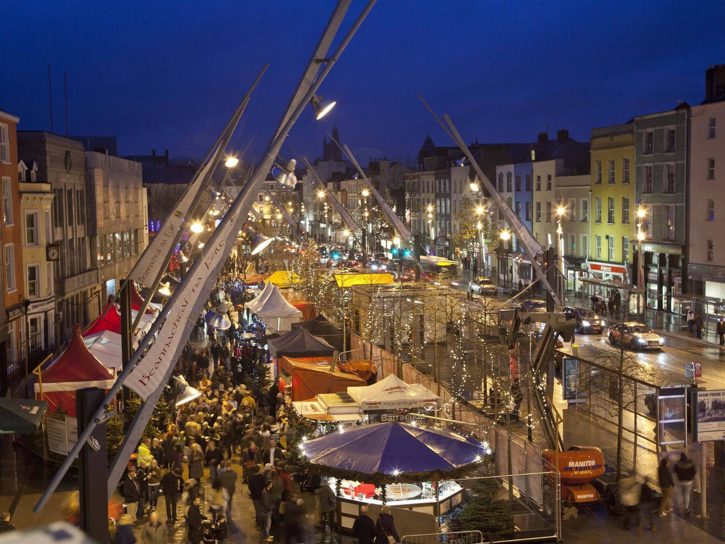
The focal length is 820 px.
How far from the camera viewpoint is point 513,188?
76921mm

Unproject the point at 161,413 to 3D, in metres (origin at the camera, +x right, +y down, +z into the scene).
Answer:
(-5.22, 3.67, 21.45)

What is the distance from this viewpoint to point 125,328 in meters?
16.9

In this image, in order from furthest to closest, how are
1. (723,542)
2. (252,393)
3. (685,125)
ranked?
(685,125) → (252,393) → (723,542)

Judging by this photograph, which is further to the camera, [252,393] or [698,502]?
[252,393]

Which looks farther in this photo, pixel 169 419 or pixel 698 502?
pixel 169 419

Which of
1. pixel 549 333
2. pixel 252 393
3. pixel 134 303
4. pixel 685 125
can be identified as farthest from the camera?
pixel 685 125

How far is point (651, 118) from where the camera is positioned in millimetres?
54829

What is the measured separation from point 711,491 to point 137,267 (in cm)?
1317

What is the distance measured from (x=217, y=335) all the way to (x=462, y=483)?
26.0 meters

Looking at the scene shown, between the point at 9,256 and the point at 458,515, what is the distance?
27.3m

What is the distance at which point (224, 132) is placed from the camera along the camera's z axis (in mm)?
17736

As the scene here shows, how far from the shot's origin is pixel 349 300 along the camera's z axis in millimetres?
37535

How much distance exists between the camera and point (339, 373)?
24864 mm

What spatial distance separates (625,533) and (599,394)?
11.5 meters

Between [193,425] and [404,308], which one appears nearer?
[193,425]

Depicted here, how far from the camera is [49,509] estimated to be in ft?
54.0

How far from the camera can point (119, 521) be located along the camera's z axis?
16105mm

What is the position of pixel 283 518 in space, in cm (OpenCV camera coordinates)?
(-146, 453, 1518)

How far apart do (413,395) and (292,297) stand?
2776 centimetres

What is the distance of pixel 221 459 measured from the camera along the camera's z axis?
18.2 m

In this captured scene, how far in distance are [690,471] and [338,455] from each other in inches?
287

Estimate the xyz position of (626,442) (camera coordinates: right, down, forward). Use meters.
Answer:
(7.08, 4.59, 22.10)
